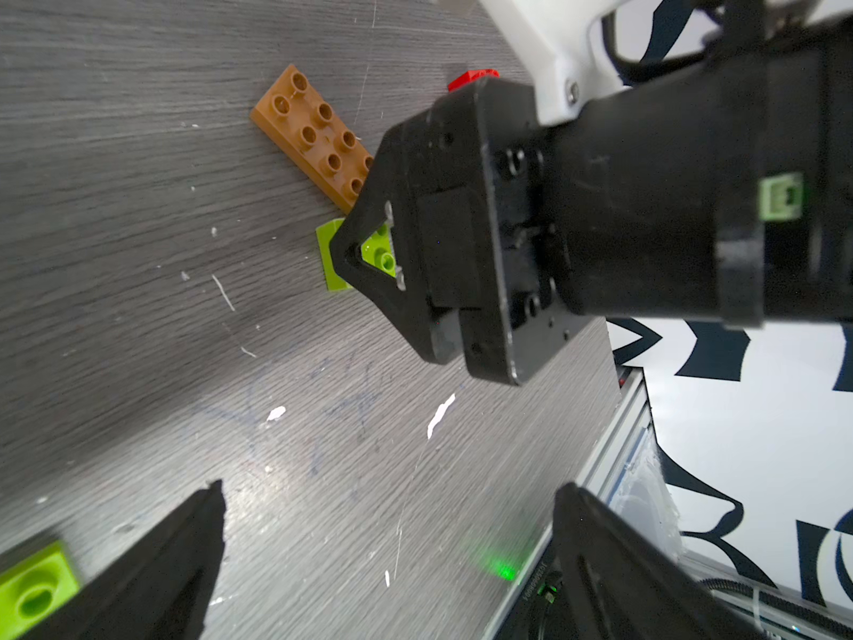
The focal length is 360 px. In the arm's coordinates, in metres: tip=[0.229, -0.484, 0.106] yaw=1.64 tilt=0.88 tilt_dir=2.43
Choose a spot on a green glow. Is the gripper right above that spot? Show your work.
Green glow: pixel (500, 567)
Spot straight below the gripper: (258, 448)
Gap right in the picture ≈ 0.186 m
Gap up in the picture ≈ -0.110 m
Picture right, in the arm's axes = (cos(yaw), sin(yaw)) = (cos(1.64), sin(1.64)) = (-0.069, 0.998)
Picture up, in the arm's axes = (-sin(yaw), cos(yaw)) = (-0.998, -0.069)
Move = gap right × picture right + gap up × picture up = 0.186 × (-0.069, 0.998) + (-0.110) × (-0.998, -0.069) = (0.097, 0.193) m
Target = tip + move = (0.229, -0.484) + (0.097, 0.193) = (0.326, -0.291) m
Distance to move = √(0.097² + 0.193²) = 0.216 m
Lined up (within 0.02 m)? 0.216 ≥ 0.02, so no
